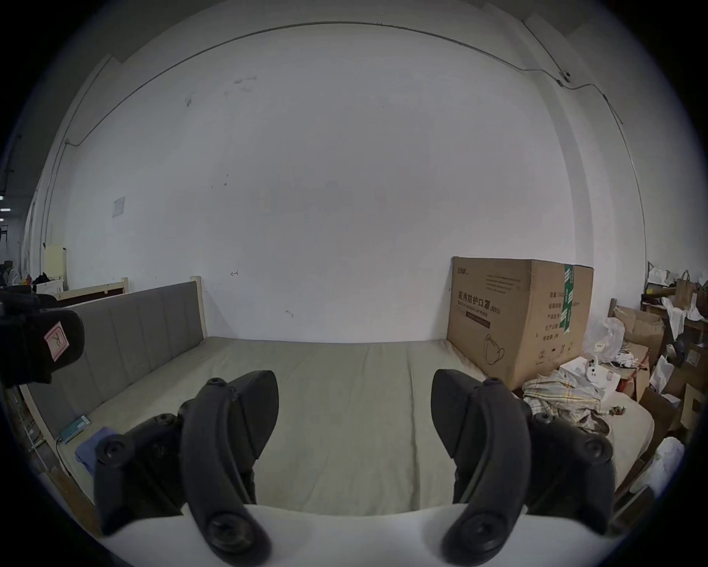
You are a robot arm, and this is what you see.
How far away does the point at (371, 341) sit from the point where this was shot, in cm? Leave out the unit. 115.7
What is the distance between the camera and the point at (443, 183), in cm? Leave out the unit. 105.9
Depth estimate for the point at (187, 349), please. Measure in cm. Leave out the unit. 87.4
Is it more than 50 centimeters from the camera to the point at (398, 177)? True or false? True.
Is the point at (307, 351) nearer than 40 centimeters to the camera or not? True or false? False.
